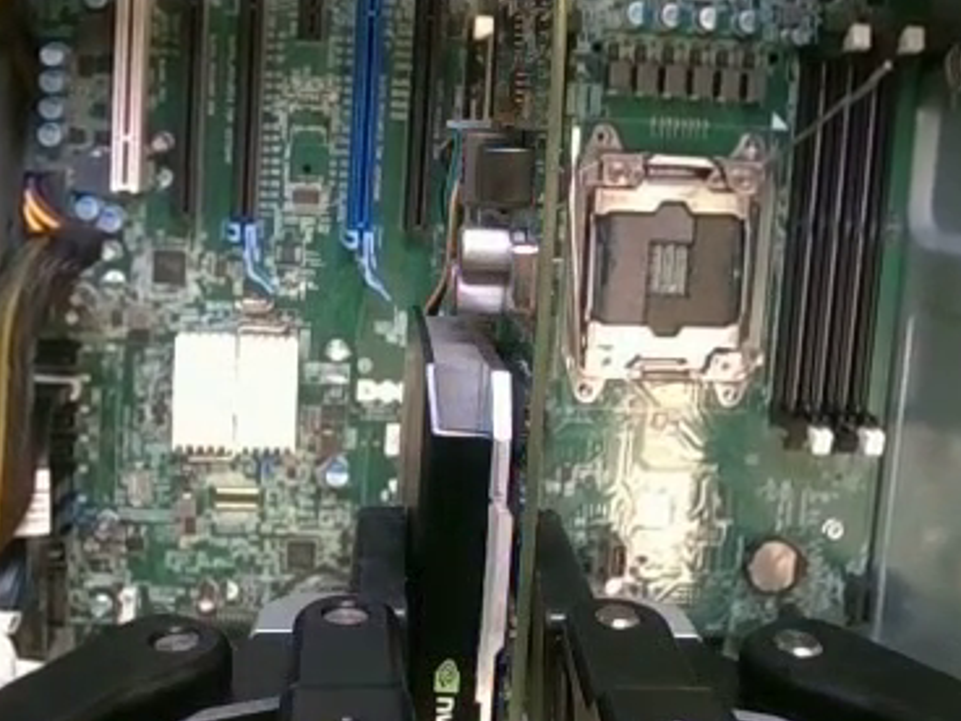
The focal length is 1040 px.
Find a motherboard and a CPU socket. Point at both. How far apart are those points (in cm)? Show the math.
Motherboard: at (293, 56), depth ~ 36.3 cm
CPU socket: at (672, 236), depth ~ 37.7 cm
Gap in the image plane ~ 15.1 cm
Depth gap = 37.7 - 36.3 = 1.4 cm
Straight-line distance = sqrt(gap in the image plane**2 + depth gap**2) = sqrt(15.1**2 + 1.4**2) = 15.2 cm
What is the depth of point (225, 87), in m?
0.36
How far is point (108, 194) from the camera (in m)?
0.36
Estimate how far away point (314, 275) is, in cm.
37.2
